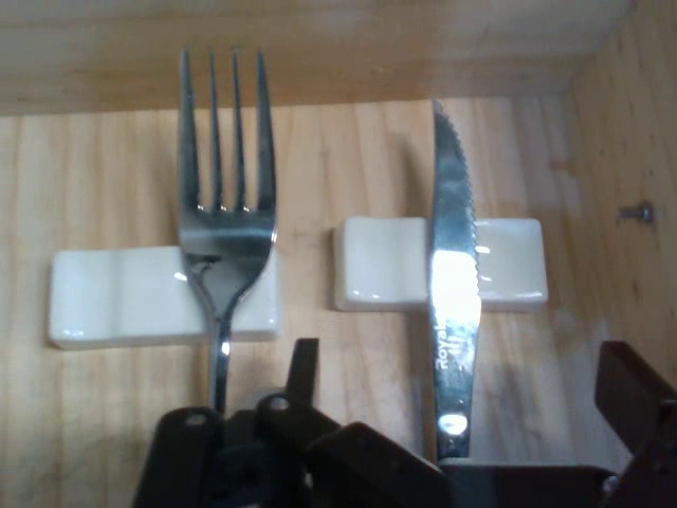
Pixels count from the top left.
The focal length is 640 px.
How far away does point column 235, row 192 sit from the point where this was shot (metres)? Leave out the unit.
0.213
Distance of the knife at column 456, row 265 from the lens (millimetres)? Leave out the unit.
219
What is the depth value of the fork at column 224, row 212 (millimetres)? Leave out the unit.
210
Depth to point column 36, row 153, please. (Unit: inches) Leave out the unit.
9.3
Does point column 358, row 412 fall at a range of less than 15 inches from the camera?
Yes
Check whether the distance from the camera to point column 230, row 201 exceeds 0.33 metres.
No
